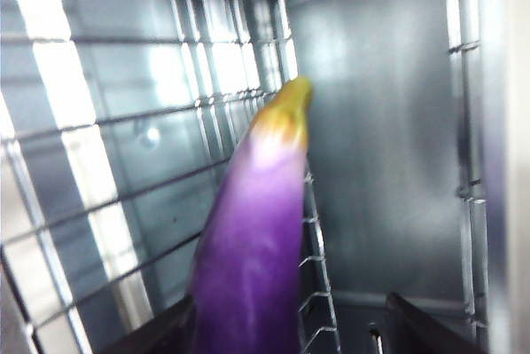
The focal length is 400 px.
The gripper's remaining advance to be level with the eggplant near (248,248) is 0.9 cm.
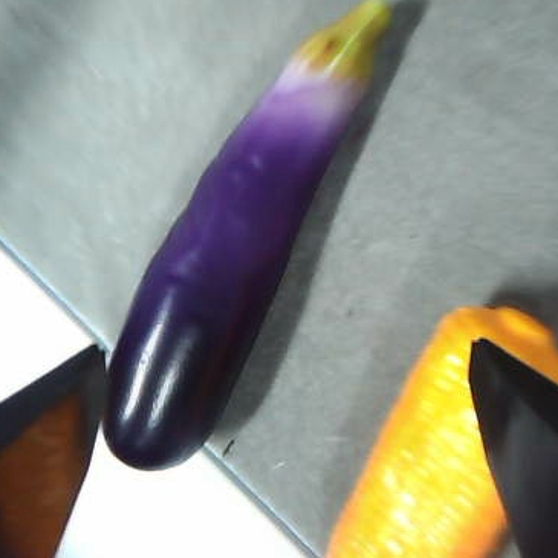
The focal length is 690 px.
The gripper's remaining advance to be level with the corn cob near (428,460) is 5.0 cm.
